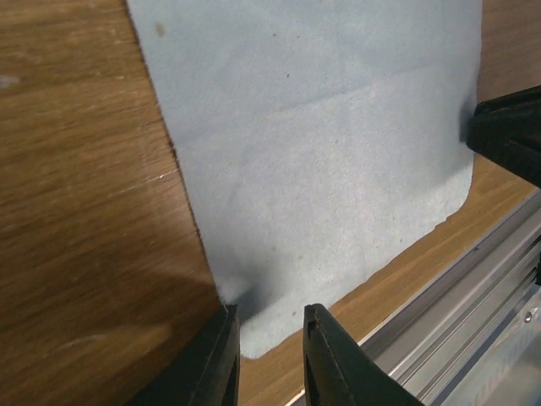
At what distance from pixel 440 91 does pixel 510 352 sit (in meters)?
0.26

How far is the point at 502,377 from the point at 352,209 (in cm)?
27.5

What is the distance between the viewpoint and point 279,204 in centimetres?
9.9

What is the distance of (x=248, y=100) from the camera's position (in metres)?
0.09

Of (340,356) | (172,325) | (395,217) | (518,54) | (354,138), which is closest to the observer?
(340,356)

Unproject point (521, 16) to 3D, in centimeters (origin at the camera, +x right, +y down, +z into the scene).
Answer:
(12.0, -9.1, 15.7)

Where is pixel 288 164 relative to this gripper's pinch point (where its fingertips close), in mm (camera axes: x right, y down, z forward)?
(5, -46, 2)

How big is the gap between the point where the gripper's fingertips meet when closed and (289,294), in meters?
0.02

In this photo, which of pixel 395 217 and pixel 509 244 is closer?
pixel 395 217

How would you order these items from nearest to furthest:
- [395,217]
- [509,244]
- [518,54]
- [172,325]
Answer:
[172,325] → [395,217] → [518,54] → [509,244]

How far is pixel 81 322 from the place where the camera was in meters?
0.07

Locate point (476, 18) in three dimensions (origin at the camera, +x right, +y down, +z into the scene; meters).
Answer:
(0.085, -0.078, 0.135)

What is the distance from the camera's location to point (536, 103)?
0.428ft

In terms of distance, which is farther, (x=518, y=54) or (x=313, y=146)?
(x=518, y=54)

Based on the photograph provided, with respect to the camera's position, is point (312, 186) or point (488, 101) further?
point (488, 101)

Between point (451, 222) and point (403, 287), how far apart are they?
44mm

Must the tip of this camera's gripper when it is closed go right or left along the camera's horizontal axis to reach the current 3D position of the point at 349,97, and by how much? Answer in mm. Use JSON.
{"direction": "right", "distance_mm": 25}

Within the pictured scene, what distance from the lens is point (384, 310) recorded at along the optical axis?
0.15 meters

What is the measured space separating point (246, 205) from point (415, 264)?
0.10 meters

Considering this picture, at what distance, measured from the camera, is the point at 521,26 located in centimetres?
15.9

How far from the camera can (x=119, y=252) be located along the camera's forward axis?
0.247ft

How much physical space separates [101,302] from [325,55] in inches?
3.45

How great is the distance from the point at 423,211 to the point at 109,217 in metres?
0.13

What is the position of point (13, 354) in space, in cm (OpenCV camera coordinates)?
(-5.3, 3.1, 6.8)

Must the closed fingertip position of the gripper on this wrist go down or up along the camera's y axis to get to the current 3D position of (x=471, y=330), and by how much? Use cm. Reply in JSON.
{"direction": "down", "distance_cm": 4.9}

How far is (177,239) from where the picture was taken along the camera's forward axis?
3.26 inches

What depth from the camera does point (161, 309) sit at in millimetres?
85
